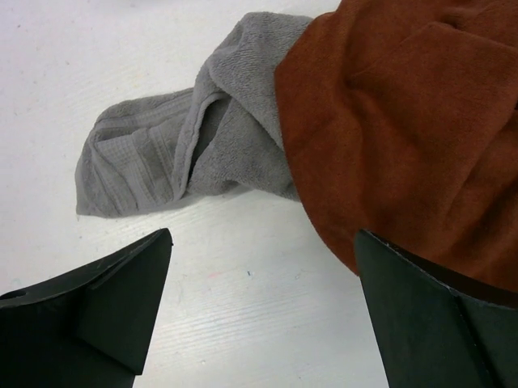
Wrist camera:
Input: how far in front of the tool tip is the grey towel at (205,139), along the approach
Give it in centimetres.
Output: 11.2 cm
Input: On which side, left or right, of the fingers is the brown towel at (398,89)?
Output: right
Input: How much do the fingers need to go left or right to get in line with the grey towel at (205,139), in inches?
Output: 1.8 in to the left
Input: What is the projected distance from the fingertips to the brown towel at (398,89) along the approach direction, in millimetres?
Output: 90 mm
